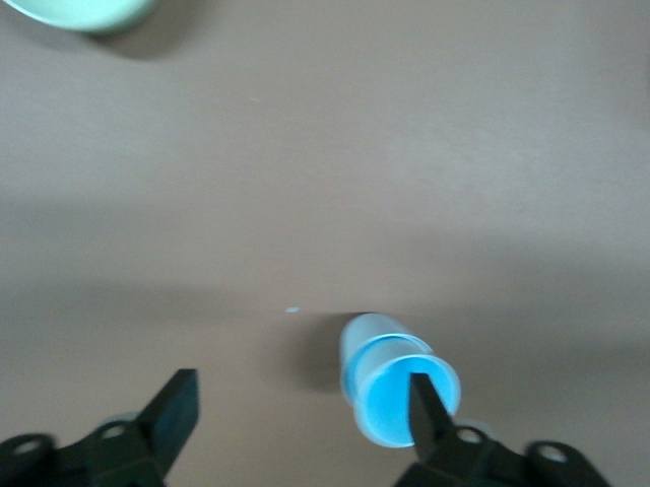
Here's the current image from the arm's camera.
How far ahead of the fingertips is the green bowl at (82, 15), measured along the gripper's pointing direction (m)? 0.167m
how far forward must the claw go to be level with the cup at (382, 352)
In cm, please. 13.0cm
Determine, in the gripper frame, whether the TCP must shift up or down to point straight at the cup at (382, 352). down
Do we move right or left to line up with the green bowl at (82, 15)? left
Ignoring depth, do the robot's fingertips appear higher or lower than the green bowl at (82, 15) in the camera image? lower
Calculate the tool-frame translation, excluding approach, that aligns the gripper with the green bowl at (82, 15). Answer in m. 0.185m left, 0.233m up
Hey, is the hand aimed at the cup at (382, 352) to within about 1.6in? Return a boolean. false
